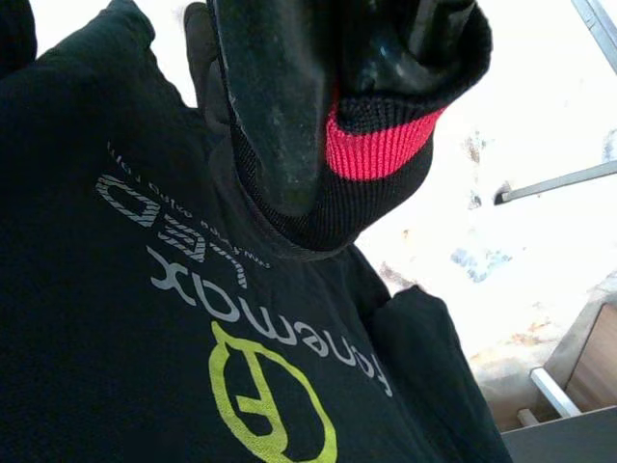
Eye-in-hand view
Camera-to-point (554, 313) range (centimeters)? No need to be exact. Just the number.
116
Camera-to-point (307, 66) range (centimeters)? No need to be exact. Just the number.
8
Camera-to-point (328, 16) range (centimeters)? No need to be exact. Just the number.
7
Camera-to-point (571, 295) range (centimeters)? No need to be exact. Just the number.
113
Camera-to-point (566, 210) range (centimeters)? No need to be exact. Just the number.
95
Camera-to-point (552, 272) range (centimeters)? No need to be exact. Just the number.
107
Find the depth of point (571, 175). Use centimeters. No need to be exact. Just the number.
69
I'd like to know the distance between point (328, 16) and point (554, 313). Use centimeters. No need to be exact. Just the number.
134
